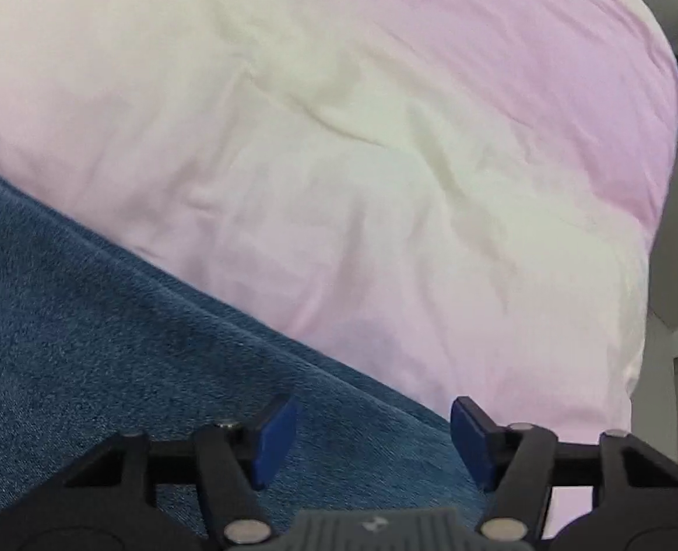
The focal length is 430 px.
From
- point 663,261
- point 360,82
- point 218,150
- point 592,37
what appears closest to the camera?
point 218,150

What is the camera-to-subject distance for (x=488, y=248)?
26.3 cm

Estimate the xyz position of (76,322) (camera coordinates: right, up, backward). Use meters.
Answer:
(-0.110, -0.017, -0.155)

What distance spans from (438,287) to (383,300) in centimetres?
3.7

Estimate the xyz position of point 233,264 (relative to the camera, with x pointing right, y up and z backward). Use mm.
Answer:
(-50, 6, -199)

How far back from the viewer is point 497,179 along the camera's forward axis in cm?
29.0

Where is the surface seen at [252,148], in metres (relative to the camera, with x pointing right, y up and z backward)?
(-0.047, 0.067, -0.221)

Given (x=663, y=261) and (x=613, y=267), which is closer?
(x=613, y=267)

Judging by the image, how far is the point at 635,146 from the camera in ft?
1.221

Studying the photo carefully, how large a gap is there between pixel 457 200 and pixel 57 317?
23.3 centimetres

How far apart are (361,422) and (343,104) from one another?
0.612 ft

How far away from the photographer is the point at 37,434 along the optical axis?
134 millimetres

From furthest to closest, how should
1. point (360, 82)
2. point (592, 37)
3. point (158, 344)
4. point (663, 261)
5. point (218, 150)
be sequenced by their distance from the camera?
point (663, 261), point (592, 37), point (360, 82), point (218, 150), point (158, 344)

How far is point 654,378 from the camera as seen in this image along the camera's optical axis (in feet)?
2.166

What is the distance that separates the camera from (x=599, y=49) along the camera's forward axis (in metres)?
0.371

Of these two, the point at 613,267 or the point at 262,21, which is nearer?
the point at 262,21

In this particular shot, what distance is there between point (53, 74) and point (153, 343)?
0.542ft

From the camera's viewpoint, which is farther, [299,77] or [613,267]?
[613,267]

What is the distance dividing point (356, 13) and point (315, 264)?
203 mm

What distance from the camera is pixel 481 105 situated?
0.310 metres

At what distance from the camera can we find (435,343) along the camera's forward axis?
0.220 metres

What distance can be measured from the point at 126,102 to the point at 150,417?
15.8 cm

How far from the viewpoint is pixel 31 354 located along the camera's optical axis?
0.144 metres
